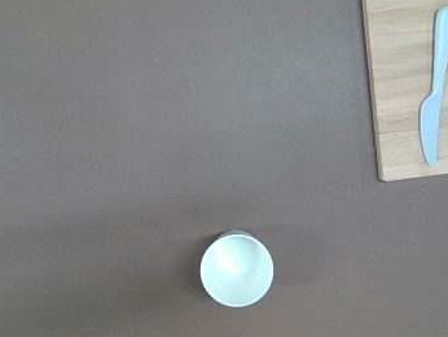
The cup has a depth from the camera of 0.531 m.
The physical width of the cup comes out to 0.074 m.
